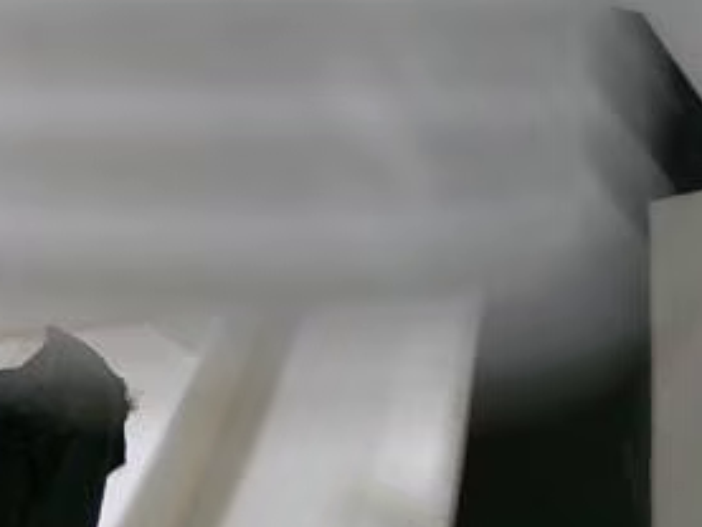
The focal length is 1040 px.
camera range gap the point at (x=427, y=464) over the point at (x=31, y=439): 11.8 centimetres
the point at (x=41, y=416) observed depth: 8.4 centimetres
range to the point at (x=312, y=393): 21.3 centimetres
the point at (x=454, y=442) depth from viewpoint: 20.5 centimetres
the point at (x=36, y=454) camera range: 8.2 centimetres
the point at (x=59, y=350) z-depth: 9.0 centimetres
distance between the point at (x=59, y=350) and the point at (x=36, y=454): 1.1 centimetres
